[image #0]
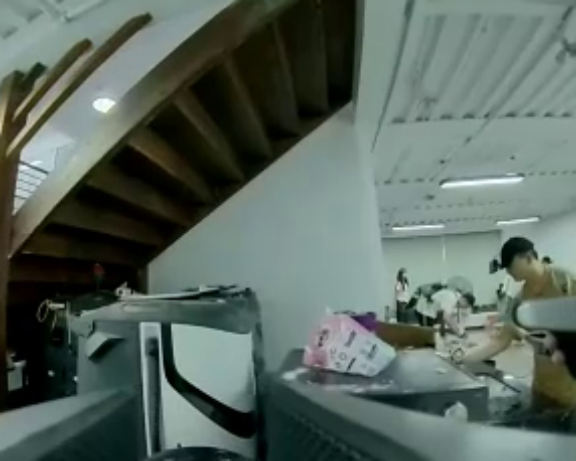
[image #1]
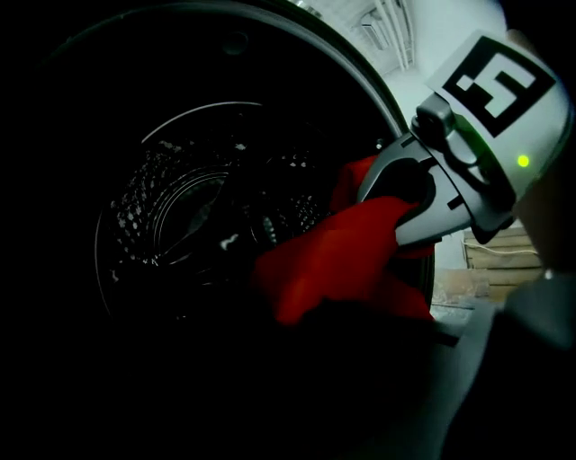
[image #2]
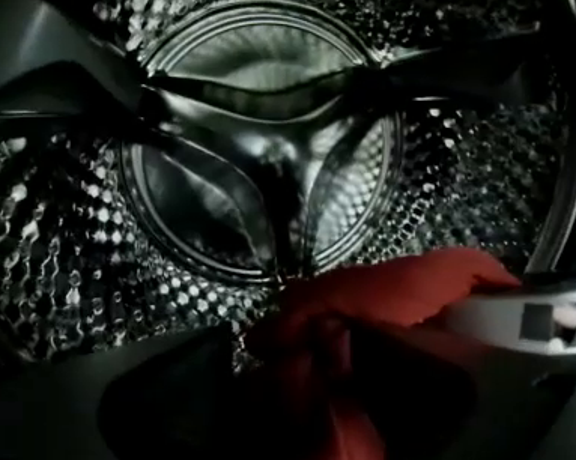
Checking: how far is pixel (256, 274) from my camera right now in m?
0.48 meters
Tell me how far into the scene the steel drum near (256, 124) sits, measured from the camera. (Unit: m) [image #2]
0.35 meters
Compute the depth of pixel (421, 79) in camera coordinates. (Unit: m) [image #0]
2.23 meters
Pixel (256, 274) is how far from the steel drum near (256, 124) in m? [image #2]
0.30 meters
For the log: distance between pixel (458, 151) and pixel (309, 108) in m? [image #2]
0.27 meters
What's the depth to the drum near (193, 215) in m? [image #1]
0.39 meters
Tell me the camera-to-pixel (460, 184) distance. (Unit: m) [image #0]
3.70 meters
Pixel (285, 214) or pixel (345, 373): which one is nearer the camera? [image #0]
pixel (345, 373)
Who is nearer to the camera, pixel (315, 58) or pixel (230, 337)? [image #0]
pixel (230, 337)
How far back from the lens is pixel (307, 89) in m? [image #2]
0.34 meters
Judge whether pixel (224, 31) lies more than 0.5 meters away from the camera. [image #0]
yes
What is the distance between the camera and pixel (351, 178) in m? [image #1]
0.15 meters
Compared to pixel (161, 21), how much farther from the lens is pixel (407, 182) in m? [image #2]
0.20 meters
